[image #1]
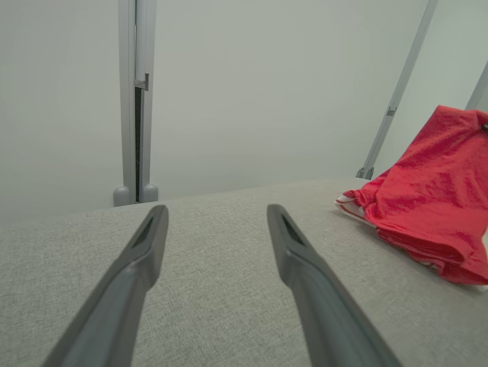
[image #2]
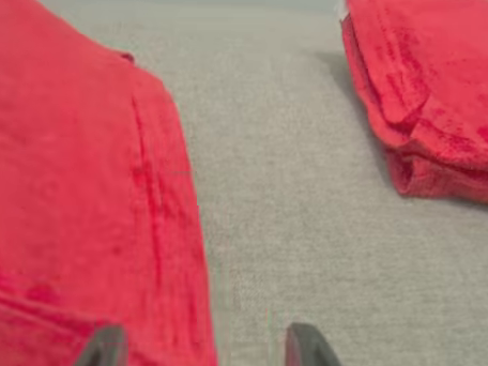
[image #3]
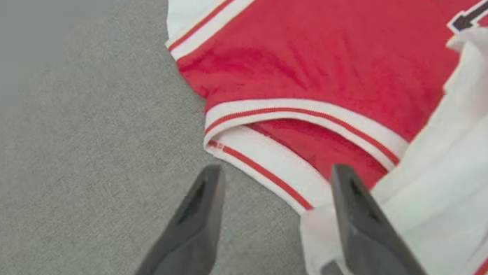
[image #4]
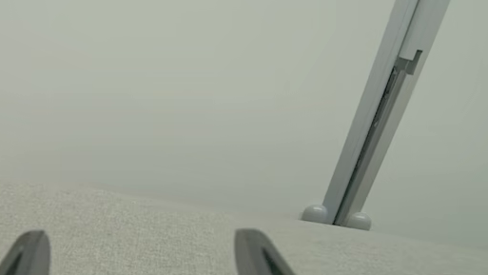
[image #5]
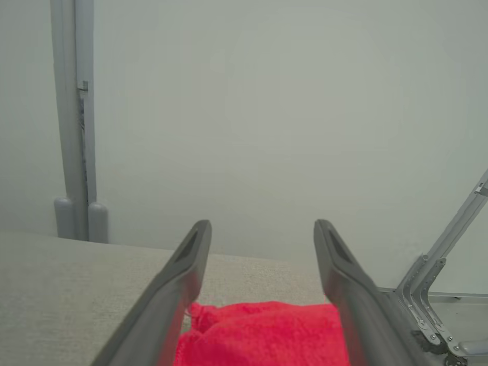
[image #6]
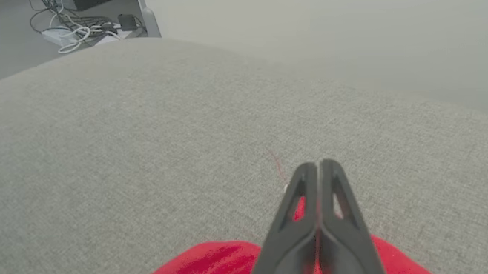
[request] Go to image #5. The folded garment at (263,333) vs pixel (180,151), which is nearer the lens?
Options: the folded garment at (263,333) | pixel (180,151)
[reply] the folded garment at (263,333)
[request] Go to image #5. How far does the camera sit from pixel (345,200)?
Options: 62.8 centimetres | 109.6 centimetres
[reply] 62.8 centimetres
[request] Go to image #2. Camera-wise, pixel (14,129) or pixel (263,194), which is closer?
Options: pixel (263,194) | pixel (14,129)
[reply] pixel (14,129)
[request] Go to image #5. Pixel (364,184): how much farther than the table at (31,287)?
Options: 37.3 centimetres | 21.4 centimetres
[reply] 37.3 centimetres
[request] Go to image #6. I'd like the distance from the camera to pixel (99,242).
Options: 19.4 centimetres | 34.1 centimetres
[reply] 19.4 centimetres
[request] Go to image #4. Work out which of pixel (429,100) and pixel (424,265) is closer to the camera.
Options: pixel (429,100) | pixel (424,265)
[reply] pixel (424,265)
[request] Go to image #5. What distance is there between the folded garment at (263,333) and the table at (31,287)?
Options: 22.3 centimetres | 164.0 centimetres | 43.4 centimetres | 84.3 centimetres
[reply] 22.3 centimetres
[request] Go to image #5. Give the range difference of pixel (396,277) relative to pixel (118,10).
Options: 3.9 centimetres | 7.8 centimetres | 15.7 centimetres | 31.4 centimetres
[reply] 31.4 centimetres
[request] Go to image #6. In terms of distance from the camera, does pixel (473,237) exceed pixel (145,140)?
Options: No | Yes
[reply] No
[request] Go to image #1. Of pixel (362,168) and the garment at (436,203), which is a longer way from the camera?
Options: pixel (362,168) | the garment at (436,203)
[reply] pixel (362,168)
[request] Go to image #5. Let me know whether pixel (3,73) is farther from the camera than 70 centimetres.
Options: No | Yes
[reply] No
